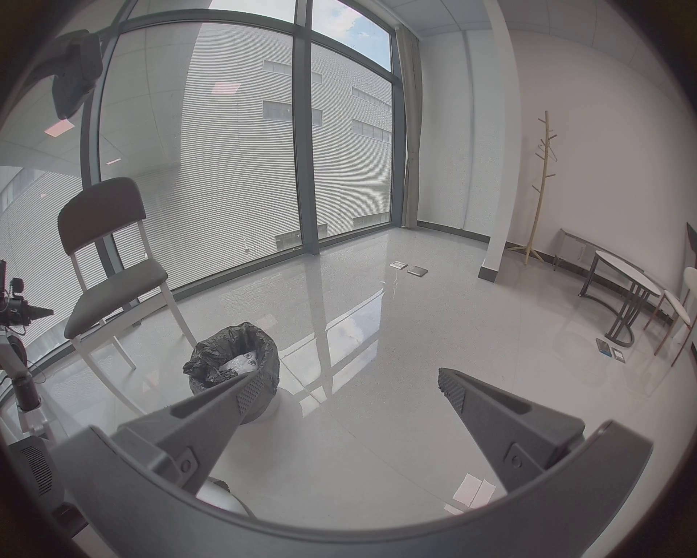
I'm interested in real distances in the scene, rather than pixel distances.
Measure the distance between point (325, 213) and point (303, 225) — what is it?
30.3 cm

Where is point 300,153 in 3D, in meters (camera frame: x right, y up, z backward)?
(-0.388, 1.010, -1.316)

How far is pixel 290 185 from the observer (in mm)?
1451

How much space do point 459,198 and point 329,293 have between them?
2177mm

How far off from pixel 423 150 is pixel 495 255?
6.072 ft

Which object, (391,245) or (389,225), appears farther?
(389,225)

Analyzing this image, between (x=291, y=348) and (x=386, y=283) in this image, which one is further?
(x=386, y=283)

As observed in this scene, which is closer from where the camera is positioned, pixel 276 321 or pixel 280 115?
pixel 276 321

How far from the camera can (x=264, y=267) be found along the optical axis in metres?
1.424

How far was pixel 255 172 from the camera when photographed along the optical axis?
1.205m

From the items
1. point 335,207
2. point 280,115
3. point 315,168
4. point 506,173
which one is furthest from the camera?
point 335,207

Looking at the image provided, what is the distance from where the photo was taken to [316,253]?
1.670 meters

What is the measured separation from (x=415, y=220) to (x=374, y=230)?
2.077 feet

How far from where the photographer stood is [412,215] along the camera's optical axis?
7.923 ft

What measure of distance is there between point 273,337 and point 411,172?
2462 mm

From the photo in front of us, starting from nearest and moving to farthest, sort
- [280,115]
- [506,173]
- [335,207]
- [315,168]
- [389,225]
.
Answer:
[506,173] < [280,115] < [315,168] < [335,207] < [389,225]

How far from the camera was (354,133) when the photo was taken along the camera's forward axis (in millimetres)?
1674

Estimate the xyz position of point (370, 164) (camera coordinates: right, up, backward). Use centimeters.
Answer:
(25.0, 134.2, -198.5)

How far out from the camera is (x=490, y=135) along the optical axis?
59.61 inches

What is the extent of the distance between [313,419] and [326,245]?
1538 mm

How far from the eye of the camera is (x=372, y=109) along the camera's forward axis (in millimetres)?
1703

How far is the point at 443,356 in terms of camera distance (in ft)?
2.260

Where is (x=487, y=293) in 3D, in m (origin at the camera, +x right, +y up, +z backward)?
(0.924, -0.095, -1.073)
